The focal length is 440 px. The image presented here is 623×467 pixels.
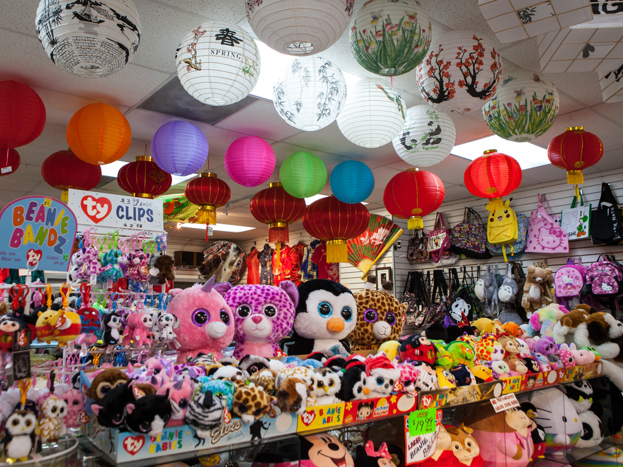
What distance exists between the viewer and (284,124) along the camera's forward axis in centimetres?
381

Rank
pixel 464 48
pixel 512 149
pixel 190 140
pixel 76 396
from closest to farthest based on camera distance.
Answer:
1. pixel 76 396
2. pixel 464 48
3. pixel 190 140
4. pixel 512 149

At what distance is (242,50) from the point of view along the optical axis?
7.42 feet

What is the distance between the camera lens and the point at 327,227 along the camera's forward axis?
4330mm

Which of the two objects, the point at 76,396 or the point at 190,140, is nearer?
the point at 76,396

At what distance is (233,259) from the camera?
7706mm

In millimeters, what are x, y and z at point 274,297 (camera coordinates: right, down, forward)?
(-203, 353, 2384)

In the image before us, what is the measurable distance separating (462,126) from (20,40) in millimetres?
3361

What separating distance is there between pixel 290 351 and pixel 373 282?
8.33ft

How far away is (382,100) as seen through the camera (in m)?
2.78

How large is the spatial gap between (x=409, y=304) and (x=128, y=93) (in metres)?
4.59

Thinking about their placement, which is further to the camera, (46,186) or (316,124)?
(46,186)

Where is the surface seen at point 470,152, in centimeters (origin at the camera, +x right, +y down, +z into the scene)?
(164, -83, 454)

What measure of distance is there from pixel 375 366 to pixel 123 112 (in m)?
3.07

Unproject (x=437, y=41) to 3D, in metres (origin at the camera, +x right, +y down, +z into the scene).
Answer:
(0.70, -1.07, 2.44)

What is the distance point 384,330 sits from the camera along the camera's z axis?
275 centimetres

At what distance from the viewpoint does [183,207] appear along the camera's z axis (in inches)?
211

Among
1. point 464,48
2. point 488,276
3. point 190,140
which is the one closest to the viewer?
point 464,48

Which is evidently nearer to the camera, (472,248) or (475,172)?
(475,172)

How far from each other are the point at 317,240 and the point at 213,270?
1.94m

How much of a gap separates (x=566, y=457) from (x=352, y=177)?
2541 millimetres

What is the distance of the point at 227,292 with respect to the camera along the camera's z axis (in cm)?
243

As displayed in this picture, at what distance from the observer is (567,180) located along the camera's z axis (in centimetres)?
347
